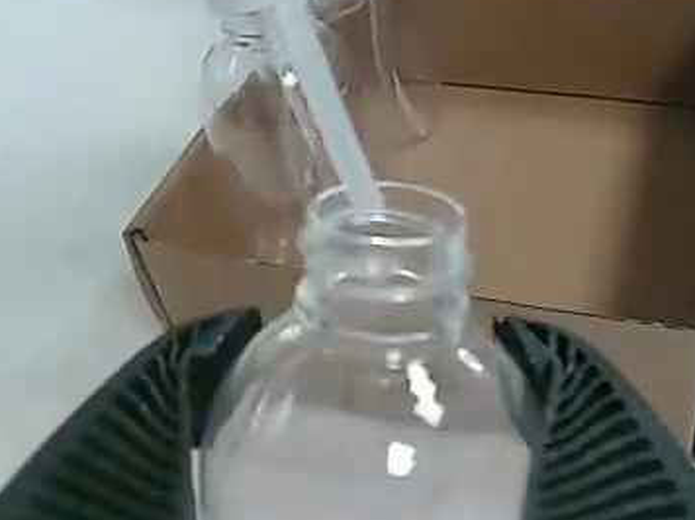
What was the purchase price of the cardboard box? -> The photo cannot show that.
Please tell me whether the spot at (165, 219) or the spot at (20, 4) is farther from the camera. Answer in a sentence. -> The spot at (20, 4) is further.
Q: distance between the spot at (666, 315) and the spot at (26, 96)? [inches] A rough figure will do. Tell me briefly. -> Roughly 11 in in a straight line.
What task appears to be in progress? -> A whitish tube appears to be being inserted into or removed from the neck of an open container.
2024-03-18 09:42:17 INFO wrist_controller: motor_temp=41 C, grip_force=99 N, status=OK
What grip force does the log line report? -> 99 N
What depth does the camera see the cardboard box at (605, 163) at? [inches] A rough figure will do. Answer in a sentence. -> The cardboard box at (605, 163) sits about 12 in away.
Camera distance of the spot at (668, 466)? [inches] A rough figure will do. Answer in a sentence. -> It's 4 in away.
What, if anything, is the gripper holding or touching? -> A clear, open-necked bottle
